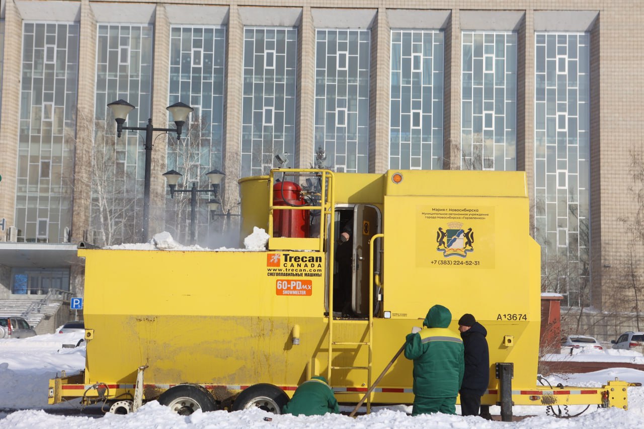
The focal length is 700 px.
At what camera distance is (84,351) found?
19516 millimetres

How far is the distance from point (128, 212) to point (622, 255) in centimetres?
3239

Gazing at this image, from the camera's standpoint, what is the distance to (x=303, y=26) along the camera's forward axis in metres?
47.1

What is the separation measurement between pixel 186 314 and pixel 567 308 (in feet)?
138

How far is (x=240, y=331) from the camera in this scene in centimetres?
852

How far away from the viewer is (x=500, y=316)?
845cm

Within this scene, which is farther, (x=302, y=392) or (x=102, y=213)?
(x=102, y=213)

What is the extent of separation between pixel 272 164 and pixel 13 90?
18283mm

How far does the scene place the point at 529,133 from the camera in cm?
4609

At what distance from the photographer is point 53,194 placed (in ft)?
156

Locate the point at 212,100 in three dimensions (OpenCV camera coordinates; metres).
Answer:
(-7.43, -7.68, 47.47)

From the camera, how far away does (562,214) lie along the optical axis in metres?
46.7

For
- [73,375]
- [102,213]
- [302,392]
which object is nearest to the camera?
[302,392]

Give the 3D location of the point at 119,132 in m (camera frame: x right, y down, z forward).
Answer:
(-4.72, -1.92, 16.42)

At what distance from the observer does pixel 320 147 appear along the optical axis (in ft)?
153

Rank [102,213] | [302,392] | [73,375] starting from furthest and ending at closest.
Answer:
1. [102,213]
2. [73,375]
3. [302,392]

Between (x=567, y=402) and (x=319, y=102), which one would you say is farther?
(x=319, y=102)

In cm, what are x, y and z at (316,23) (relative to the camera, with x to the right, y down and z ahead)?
(-40, -1307, 4816)

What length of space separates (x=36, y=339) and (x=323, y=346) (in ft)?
80.8

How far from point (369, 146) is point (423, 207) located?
38558mm

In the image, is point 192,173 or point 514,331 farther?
point 192,173

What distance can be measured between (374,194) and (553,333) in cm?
956

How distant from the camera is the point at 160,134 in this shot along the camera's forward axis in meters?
41.7
